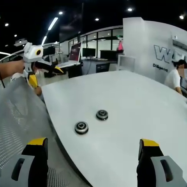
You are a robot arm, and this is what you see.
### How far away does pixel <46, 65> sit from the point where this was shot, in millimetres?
284 millimetres or so.

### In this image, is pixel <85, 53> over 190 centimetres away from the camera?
Yes.

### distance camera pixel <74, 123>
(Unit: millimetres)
Depth: 267 millimetres.

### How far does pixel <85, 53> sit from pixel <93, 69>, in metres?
Straight line: 0.735 metres.

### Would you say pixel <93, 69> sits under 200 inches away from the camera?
Yes.

